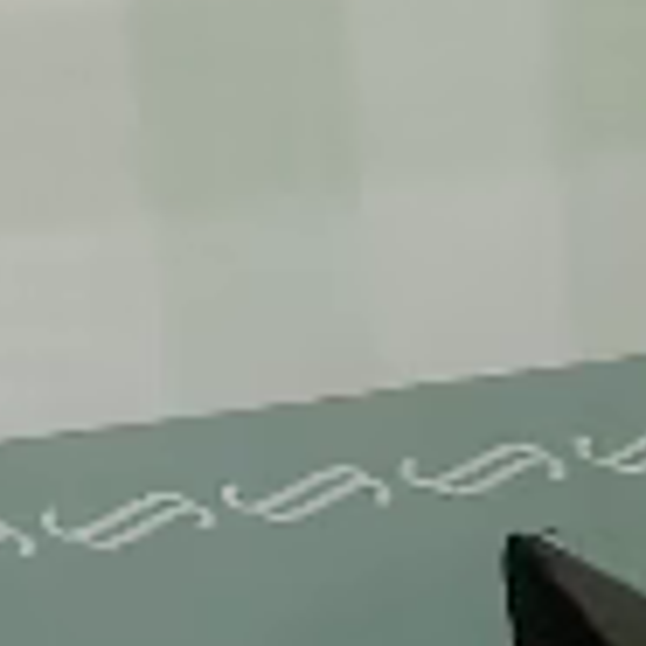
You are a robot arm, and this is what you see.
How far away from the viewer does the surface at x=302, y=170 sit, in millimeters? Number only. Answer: 317
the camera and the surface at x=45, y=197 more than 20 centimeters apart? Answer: Yes
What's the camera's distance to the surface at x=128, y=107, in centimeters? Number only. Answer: 31.0
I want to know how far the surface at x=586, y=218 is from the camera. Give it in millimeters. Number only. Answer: 327
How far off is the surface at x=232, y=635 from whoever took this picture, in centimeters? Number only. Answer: 32.9
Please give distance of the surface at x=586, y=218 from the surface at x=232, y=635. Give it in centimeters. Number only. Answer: 10.7
